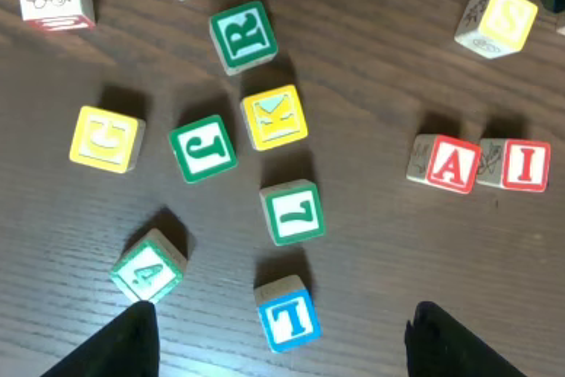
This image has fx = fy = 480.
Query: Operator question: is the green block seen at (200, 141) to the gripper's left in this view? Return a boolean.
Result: True
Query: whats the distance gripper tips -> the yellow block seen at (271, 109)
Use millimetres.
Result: 174 mm
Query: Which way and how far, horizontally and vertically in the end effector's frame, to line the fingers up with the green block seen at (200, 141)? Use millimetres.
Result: Left: 42 mm, down: 30 mm
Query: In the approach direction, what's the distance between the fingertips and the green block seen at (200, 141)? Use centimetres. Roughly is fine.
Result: 16 cm
